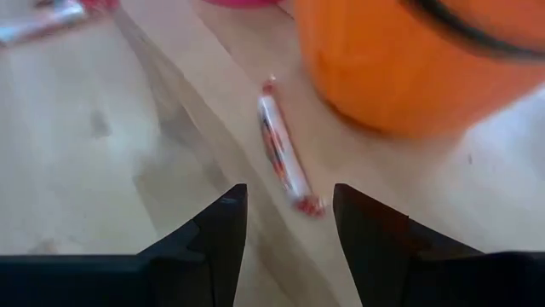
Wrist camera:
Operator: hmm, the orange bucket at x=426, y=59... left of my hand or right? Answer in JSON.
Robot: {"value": "right"}
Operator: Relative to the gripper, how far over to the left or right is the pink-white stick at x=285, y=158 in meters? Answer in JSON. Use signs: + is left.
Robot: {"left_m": 0.003}
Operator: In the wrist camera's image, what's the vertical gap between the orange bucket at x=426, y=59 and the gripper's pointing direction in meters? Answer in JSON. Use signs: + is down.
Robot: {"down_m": -0.052}
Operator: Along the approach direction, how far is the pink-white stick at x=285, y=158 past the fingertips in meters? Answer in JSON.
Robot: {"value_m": 0.043}
